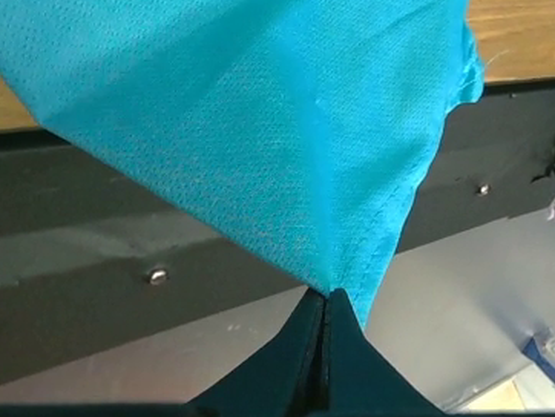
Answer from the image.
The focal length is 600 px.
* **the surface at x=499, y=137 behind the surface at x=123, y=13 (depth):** 20.7cm
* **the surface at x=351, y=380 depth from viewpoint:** 8.5cm
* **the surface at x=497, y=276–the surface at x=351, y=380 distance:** 53.0cm
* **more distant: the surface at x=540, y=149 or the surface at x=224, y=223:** the surface at x=540, y=149
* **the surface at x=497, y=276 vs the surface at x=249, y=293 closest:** the surface at x=249, y=293
